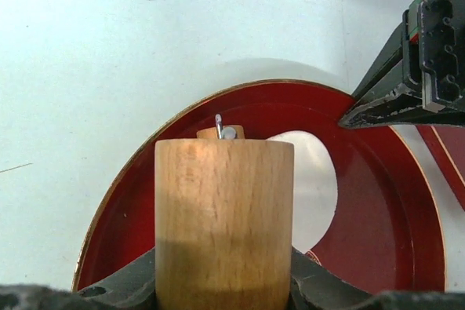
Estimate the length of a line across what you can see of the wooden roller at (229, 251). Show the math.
Real size ~ 3.4 cm
Edge pixels: (155, 251), (290, 251)
Size in pixels = 290 - 155 = 135 px
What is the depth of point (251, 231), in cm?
7.7
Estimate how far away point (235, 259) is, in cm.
7.7
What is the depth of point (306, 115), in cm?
26.1
